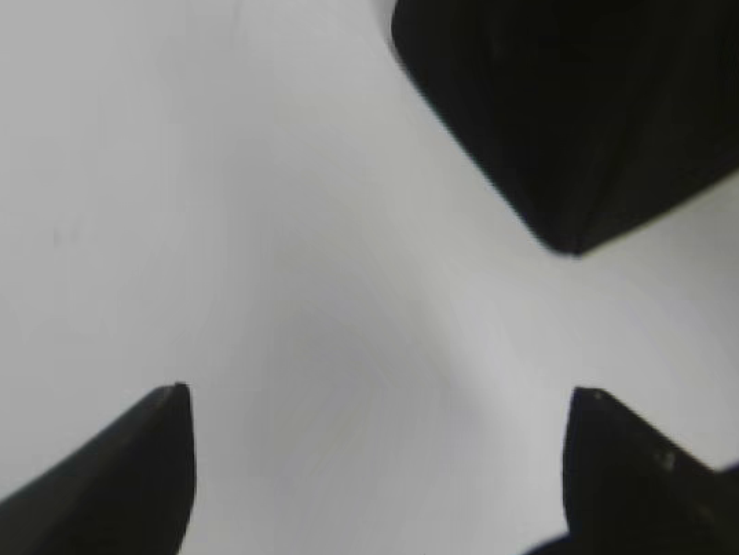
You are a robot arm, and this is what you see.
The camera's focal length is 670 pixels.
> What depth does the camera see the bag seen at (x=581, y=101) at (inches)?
Depth: 13.7 inches.
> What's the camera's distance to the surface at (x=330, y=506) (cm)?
It's roughly 32.5 centimetres from the lens.
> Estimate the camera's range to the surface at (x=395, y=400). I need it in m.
Depth: 0.333 metres.
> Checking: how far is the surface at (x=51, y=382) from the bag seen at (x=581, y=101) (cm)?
About 30.8 centimetres.
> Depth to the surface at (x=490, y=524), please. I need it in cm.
Roughly 31.7 centimetres.
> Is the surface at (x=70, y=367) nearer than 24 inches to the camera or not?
Yes.
